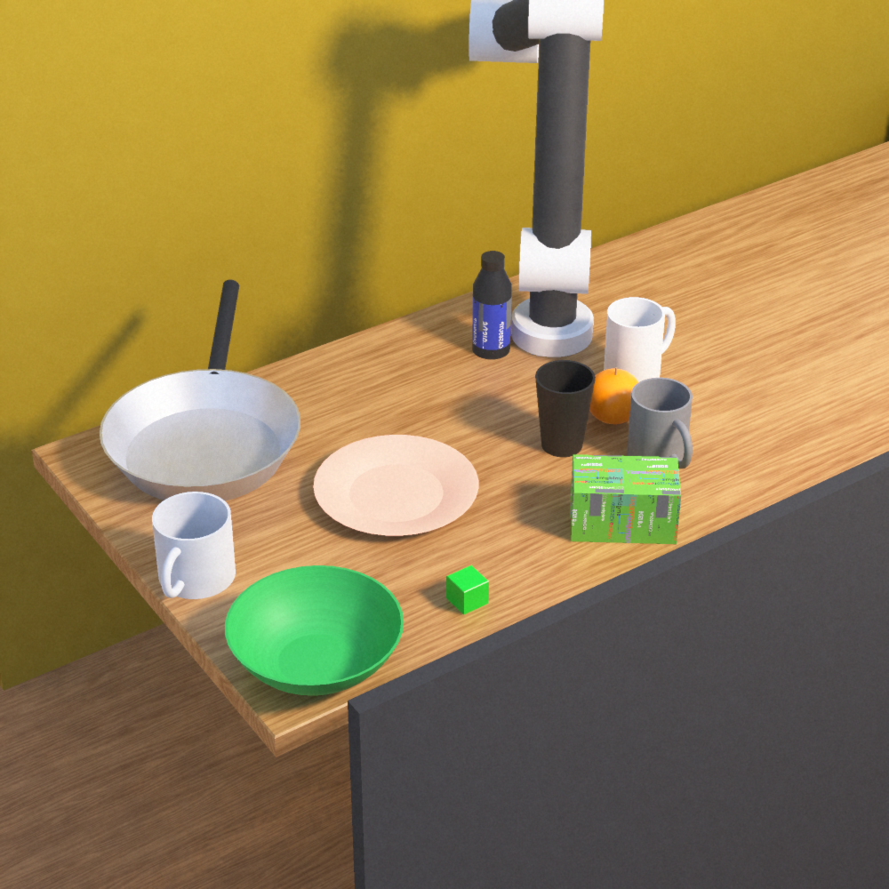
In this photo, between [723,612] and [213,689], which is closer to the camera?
[723,612]

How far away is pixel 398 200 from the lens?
2808 millimetres

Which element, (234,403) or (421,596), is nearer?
(421,596)

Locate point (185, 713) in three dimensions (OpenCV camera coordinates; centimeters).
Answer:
(-38.3, 39.7, 281.1)

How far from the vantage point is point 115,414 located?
90.88 inches

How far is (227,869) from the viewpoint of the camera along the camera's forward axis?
2571mm

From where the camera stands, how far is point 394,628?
1993 millimetres

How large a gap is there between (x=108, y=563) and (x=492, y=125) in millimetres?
869

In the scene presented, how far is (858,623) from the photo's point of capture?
2.100 meters

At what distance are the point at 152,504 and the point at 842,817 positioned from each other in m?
0.914

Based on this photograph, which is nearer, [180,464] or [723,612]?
[723,612]

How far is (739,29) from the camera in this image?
9.966 ft

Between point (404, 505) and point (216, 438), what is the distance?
26.6 centimetres

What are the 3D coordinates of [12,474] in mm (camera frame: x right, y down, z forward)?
(-604, 42, 2654)

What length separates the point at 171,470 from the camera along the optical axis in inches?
89.52

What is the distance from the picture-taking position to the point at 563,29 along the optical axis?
90.14 inches

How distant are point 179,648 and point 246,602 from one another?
0.939 meters
